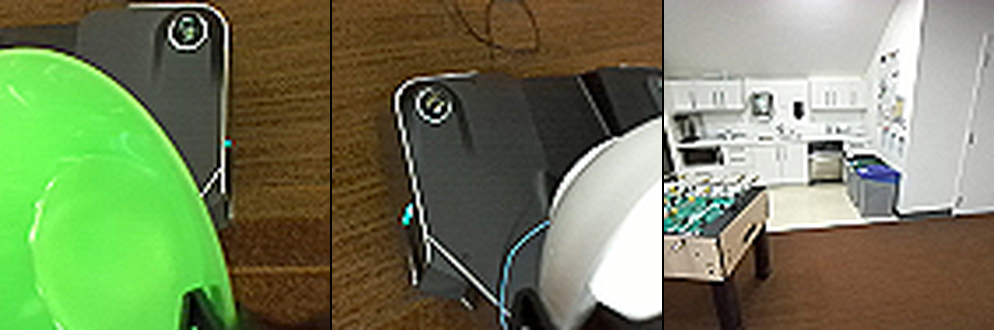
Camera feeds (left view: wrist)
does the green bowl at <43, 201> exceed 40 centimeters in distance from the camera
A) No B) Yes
A
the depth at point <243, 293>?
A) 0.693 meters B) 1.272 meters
A
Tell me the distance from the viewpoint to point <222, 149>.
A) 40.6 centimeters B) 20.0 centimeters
A
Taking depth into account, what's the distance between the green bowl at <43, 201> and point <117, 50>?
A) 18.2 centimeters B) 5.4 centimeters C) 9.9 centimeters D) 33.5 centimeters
D
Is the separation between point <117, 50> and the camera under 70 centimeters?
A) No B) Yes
B
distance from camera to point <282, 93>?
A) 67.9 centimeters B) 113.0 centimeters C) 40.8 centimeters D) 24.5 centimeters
A
